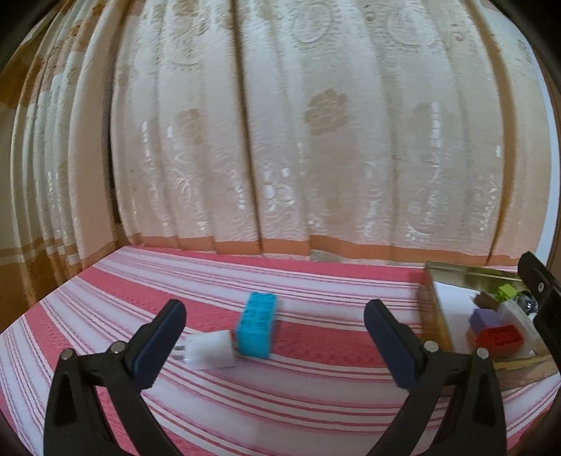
**Question:** From this vantage point, how far off is the spot at (107, 339)? (in inches) Tell me briefly.
**Answer:** Looking through the camera, the spot at (107, 339) is about 7.4 inches away.

**Question:** camera to the spot at (275, 93) distance pls
(in inches) Tell me briefly.
**Answer:** From the viewpoint of this photo, the spot at (275, 93) is 10.9 inches away.

**Question:** depth check: the spot at (302, 367) beyond the spot at (183, 319)? (Y/N)
**Answer:** Y

**Question:** What's the distance to the spot at (174, 151) from the camera position? (in inches) Tell me briefly.
**Answer:** The distance between the lens and the spot at (174, 151) is 14.3 inches.

**Question:** For the log: distance between the spot at (107, 339) and the spot at (288, 328)? (in inches) Tell me briefly.
**Answer:** The distance of the spot at (107, 339) from the spot at (288, 328) is about 9.2 inches.

**Question:** I wonder if the spot at (288, 328) is further away from the camera than the spot at (107, 269). (Y/N)
**Answer:** N

